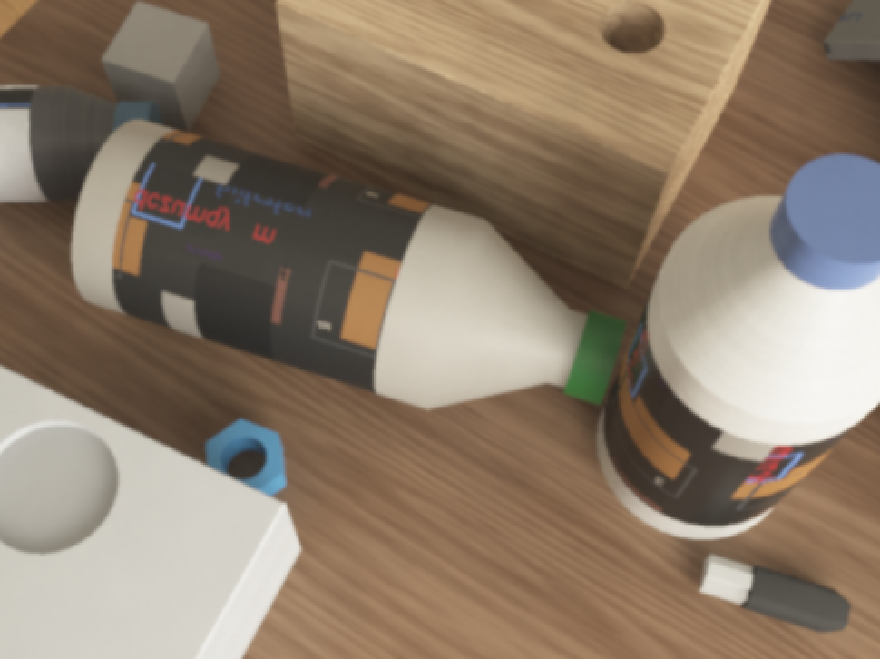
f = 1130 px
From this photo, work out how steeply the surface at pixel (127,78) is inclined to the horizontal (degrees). 89
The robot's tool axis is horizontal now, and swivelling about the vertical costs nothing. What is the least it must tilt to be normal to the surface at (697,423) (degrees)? 0
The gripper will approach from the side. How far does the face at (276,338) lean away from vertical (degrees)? 16
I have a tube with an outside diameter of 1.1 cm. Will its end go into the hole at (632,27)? yes
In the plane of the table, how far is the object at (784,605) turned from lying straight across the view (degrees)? 18
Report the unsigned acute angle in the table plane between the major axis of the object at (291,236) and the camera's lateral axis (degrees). 18
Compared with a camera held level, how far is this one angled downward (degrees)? 63
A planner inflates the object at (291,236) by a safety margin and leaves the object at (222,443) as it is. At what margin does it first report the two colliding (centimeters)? 2.3
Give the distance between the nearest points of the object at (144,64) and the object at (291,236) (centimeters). 2.8
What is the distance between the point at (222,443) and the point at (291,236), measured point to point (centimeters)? 7.9
